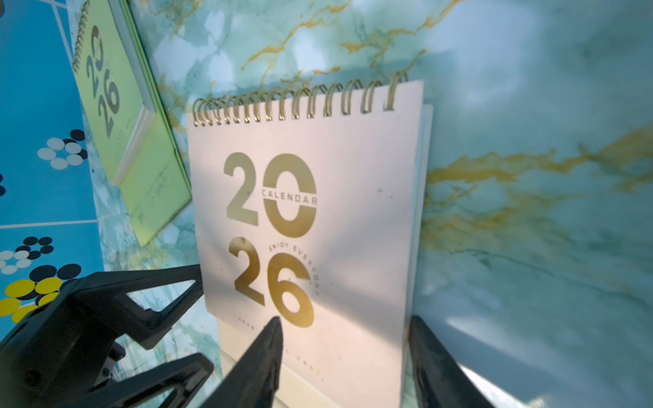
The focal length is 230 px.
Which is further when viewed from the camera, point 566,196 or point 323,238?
point 323,238

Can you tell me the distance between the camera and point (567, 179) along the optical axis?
6.6 centimetres

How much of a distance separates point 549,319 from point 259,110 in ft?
0.446

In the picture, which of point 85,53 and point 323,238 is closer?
point 323,238

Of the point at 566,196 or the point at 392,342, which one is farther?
the point at 392,342

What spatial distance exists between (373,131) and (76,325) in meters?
0.224

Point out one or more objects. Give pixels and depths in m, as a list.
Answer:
- yellow-green calendar (116, 106): 0.221 m

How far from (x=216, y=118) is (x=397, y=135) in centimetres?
10.6

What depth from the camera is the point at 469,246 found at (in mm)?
82

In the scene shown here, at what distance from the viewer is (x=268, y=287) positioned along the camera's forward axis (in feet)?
0.410

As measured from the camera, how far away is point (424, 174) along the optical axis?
8.3cm

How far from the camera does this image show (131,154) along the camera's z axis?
0.738ft

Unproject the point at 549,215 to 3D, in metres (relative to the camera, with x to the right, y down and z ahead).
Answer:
(0.064, 0.004, 0.070)

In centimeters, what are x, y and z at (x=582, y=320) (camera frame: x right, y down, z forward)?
(7.4, 3.4, 6.9)

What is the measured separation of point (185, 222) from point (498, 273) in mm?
224

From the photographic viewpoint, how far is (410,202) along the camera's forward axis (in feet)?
0.260

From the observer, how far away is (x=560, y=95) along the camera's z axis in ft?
0.213

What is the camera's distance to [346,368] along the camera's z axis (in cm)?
10.4
